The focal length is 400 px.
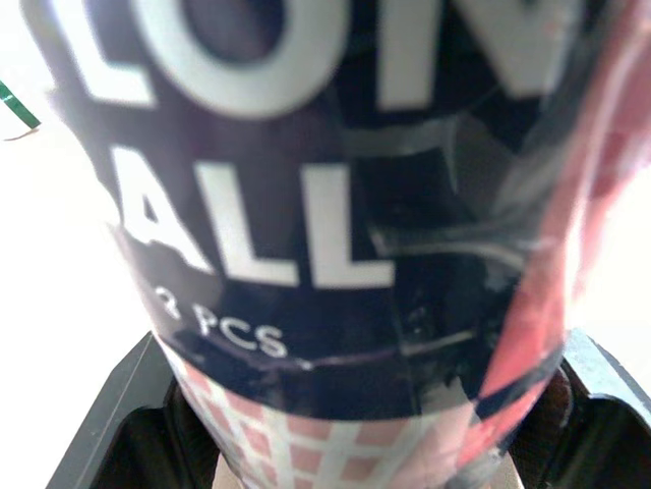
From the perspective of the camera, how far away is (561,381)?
0.204ft

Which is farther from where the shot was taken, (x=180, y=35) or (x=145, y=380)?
(x=145, y=380)

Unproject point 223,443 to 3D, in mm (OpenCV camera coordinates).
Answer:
(-17, 32, 64)

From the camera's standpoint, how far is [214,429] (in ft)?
0.204

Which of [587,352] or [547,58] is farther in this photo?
[587,352]

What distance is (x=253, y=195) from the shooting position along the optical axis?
1.58 inches

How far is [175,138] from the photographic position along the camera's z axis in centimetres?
3.9

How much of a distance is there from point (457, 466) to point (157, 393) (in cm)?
4.7

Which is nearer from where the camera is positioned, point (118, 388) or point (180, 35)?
point (180, 35)

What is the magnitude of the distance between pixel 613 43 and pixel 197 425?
7.5cm

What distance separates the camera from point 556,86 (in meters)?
0.038

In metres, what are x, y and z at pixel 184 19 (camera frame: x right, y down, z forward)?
(-0.012, -0.018, 0.033)

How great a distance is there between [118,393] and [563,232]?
67mm

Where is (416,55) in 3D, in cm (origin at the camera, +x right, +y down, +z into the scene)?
(0.8, -1.6, 3.4)

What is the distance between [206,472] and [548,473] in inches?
2.28

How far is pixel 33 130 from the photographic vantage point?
0.198 meters

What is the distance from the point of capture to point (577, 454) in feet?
0.203

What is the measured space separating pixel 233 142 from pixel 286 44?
0.010 metres

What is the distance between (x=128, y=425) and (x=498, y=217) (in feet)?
0.192

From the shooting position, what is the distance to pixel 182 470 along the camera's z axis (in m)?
0.065

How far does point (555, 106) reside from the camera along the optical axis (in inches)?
1.51
